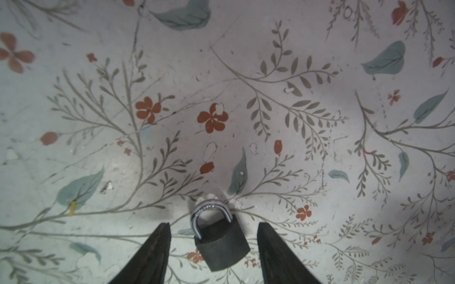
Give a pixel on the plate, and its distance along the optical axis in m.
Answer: plate not found
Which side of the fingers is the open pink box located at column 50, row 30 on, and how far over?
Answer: no open pink box visible
